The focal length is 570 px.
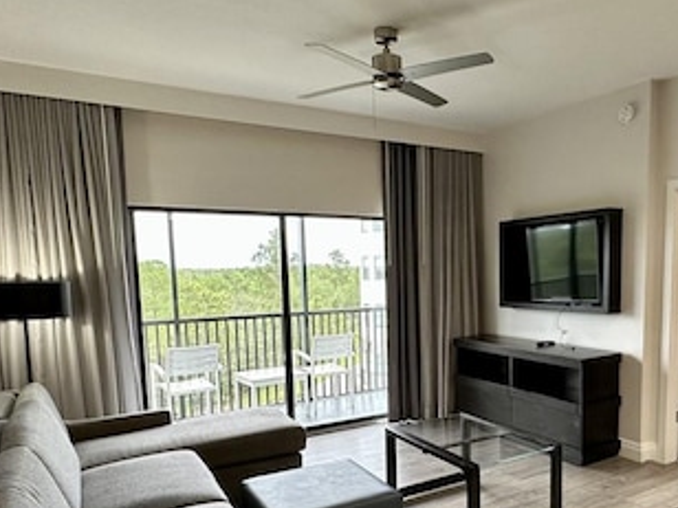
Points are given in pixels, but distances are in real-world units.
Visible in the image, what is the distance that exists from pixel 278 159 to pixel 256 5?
200 centimetres

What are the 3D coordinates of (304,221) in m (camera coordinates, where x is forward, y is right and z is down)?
(5.20, -0.24, -0.25)

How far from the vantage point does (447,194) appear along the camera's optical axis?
5.34m

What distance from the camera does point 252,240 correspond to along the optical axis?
5.10 meters

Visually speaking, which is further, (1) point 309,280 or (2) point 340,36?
(1) point 309,280

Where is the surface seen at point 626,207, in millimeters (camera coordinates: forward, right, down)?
(3892, 2094, -332)

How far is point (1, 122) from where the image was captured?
13.4ft

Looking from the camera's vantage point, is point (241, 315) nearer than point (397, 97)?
No

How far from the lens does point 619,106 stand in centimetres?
396

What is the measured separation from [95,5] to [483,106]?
268 centimetres

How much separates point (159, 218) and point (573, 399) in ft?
11.4

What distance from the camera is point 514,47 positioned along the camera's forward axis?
3.34 m

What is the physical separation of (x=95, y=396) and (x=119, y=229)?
1.16 m

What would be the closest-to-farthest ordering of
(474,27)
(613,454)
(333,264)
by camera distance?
1. (474,27)
2. (613,454)
3. (333,264)

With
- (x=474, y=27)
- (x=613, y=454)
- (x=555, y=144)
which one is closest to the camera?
(x=474, y=27)

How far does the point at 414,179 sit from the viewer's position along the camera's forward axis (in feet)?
17.3

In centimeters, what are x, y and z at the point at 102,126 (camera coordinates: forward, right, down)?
(434, -151, -81)

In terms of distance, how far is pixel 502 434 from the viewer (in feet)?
10.8

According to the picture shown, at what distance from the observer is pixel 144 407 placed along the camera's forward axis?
439 centimetres

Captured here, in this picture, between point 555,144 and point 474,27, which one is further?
point 555,144

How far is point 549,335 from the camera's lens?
463 cm

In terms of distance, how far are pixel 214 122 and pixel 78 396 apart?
2.22 m

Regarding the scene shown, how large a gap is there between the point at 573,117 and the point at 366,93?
1.62 meters
